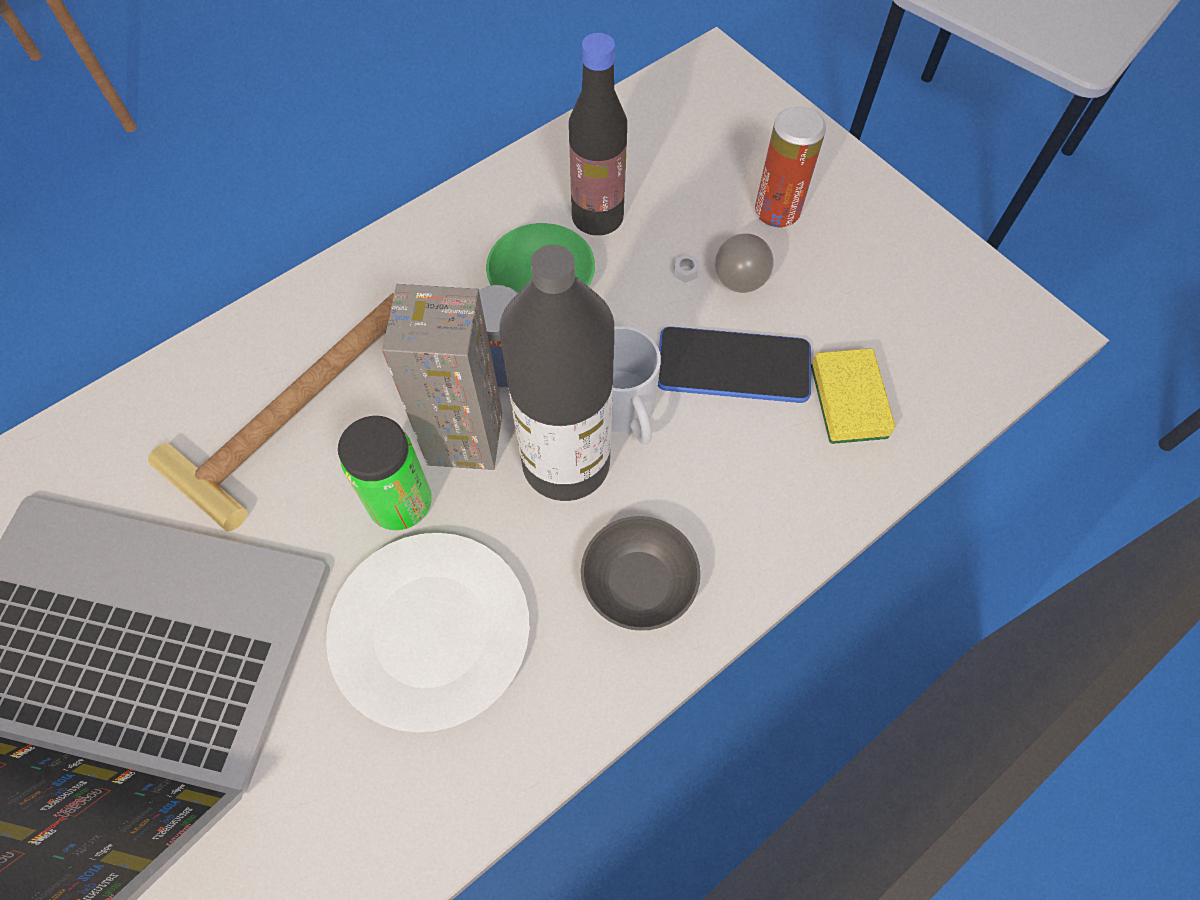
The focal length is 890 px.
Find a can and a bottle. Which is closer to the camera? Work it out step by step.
Can: pixel (789, 166), depth ≈ 92.9 cm
Bottle: pixel (560, 377), depth ≈ 65.9 cm
Comparison: 65.9 < 92.9
Closer to the camera: bottle
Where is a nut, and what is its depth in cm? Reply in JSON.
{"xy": [688, 263], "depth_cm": 98.8}
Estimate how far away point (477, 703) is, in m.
0.77
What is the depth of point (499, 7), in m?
2.32
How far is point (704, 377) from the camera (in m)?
0.92
